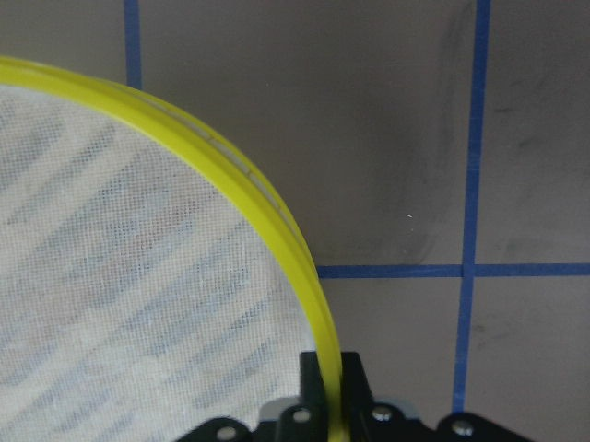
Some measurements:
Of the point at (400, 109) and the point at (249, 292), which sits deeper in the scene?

The point at (400, 109)

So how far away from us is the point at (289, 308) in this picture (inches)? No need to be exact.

6 in

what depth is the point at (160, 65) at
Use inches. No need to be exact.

11 in

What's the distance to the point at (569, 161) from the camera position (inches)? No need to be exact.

12 in

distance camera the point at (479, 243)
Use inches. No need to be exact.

13 in

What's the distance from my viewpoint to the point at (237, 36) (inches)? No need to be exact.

11 in

